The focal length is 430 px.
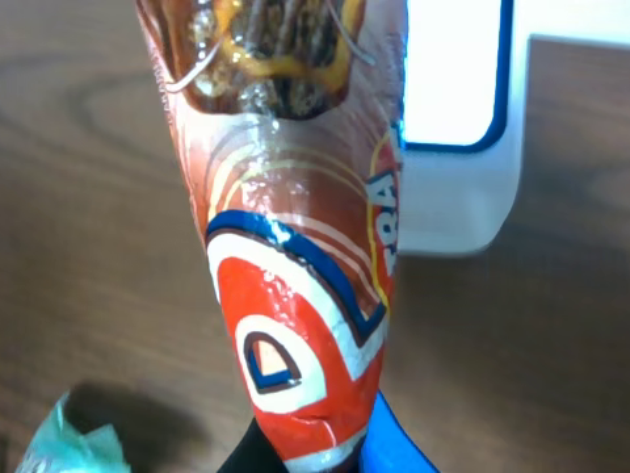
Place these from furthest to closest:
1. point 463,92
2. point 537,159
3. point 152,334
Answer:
point 537,159, point 152,334, point 463,92

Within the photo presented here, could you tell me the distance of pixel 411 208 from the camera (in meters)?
0.184

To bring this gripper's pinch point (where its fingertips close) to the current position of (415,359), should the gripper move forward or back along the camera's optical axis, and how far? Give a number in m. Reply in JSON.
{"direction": "forward", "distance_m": 0.112}

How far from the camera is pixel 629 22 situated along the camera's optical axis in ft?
0.826

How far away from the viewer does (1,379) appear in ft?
0.715

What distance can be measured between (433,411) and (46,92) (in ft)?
1.026

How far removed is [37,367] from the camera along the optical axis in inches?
8.62

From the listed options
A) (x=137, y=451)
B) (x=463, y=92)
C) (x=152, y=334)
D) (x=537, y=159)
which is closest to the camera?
(x=463, y=92)

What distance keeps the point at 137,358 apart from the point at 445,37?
0.209 metres

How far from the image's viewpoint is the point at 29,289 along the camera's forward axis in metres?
0.235

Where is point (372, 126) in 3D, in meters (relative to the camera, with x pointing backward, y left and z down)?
(-0.062, -0.008, -0.016)

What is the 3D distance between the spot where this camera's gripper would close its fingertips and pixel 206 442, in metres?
0.132

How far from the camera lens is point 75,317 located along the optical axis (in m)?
0.227

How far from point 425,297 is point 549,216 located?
0.082 metres

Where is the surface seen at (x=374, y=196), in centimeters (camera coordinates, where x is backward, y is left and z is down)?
(-6.2, -0.9, -0.6)

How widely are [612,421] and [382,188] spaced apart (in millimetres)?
199

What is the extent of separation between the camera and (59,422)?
7.52 inches

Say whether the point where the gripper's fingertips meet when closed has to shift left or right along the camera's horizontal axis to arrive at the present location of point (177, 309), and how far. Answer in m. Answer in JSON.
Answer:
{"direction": "left", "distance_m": 0.072}

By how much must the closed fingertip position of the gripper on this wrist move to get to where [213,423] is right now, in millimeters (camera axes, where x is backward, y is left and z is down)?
(-108, 48, 55)

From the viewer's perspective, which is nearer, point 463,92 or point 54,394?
point 463,92

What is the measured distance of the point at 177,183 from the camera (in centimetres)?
25.3

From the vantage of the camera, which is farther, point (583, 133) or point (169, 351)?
point (583, 133)

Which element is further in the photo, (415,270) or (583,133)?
(583,133)

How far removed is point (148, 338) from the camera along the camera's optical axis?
0.722 feet

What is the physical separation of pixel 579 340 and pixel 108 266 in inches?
9.74

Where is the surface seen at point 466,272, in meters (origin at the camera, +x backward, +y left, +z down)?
(-0.221, -0.079, 0.019)

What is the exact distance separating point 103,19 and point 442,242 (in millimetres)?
291
